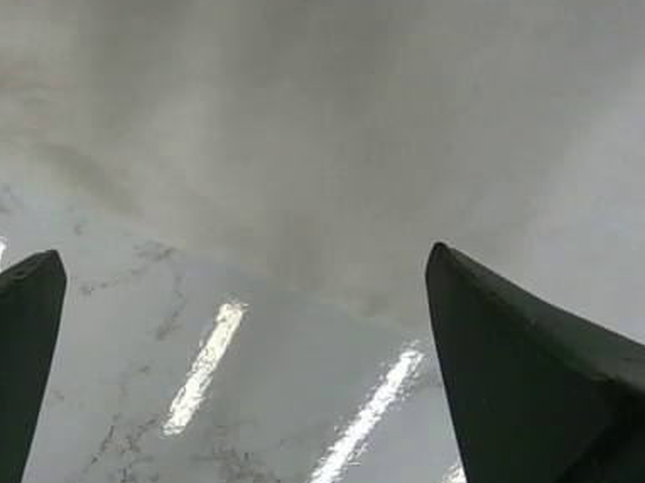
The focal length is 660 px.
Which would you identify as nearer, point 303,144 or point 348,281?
point 303,144

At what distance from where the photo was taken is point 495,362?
11.5 centimetres

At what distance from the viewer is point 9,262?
0.205m

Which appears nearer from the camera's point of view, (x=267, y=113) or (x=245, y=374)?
(x=267, y=113)

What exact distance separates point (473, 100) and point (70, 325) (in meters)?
0.151

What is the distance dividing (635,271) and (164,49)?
17.8 cm

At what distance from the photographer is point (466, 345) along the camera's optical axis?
0.128 meters

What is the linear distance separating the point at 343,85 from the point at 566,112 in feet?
0.223

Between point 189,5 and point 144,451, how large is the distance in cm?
18.2

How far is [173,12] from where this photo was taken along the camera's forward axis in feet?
0.544

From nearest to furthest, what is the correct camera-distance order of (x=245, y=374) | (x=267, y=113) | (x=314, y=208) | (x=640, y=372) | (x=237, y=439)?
(x=640, y=372) < (x=267, y=113) < (x=314, y=208) < (x=245, y=374) < (x=237, y=439)

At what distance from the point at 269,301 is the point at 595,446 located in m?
0.154

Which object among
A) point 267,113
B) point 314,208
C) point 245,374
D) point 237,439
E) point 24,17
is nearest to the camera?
point 24,17

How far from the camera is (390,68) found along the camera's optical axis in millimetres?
184

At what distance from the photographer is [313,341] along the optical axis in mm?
243

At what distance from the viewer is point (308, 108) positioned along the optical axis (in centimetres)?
18.8

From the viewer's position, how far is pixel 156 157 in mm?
190

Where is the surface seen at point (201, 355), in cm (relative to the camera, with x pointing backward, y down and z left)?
(-24.0, 4.1, 4.4)

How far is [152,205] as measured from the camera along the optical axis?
0.655 ft

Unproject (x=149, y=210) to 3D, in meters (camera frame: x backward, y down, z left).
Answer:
(-0.201, -0.010, 0.054)

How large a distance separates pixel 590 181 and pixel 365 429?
13.0 cm

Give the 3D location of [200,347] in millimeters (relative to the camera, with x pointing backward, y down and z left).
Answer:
(-238, 38, 44)
